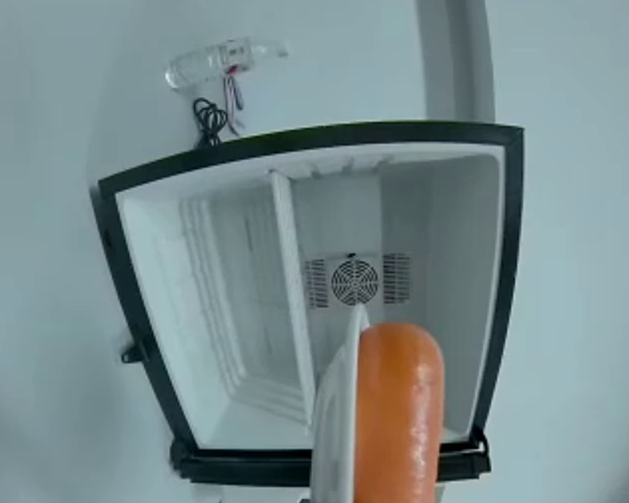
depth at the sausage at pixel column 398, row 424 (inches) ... 4.0
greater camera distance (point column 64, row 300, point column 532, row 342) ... point column 532, row 342
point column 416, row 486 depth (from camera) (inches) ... 3.5
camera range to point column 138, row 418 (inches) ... 13.0
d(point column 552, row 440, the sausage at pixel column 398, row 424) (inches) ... 62.6
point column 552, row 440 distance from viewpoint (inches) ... 38.9
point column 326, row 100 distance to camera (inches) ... 37.0
